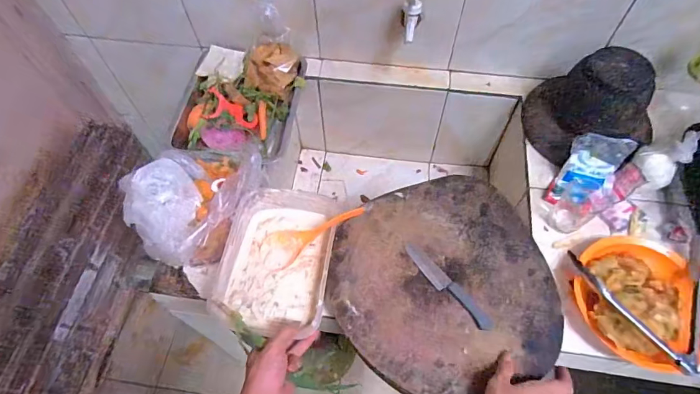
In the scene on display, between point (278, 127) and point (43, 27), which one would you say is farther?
point (43, 27)

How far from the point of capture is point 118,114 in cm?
125.7

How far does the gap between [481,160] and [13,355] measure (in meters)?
1.280

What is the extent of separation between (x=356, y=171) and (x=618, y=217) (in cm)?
61.8

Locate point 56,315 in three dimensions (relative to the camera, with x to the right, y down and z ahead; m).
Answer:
(-0.805, 0.325, 1.136)

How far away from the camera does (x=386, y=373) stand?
58.4cm

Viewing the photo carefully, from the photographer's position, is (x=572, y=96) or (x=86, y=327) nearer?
(x=572, y=96)

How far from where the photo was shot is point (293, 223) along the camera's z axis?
74.9 cm

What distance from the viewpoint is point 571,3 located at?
2.756 ft

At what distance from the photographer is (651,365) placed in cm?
61.0

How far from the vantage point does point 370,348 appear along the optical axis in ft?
1.965

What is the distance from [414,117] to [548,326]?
2.119ft

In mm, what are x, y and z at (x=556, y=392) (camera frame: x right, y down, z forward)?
(273, 259, 548)

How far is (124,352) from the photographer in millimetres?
1384

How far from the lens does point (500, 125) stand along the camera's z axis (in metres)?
1.018

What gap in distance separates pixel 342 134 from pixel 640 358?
0.801 metres

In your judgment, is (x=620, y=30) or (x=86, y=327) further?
(x=86, y=327)

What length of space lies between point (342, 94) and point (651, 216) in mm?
717

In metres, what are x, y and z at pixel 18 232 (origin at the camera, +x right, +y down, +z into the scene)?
(-0.852, 0.092, 1.065)

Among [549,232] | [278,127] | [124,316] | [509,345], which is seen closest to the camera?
[509,345]

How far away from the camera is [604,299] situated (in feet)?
2.082

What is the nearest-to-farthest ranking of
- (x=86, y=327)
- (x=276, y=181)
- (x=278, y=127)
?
1. (x=278, y=127)
2. (x=276, y=181)
3. (x=86, y=327)

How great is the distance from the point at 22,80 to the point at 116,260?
0.581 meters
